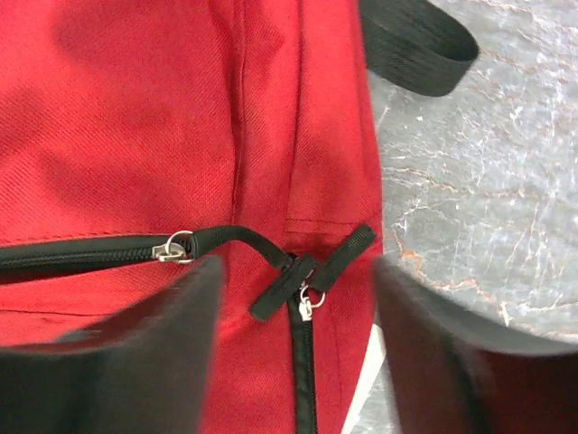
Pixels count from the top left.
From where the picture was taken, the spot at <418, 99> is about 24 centimeters away.
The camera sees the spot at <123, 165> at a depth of 14 centimeters.
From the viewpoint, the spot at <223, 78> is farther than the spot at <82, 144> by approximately 3 centimeters.
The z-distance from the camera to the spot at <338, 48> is 18 centimeters.
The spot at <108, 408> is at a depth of 7 centimeters.
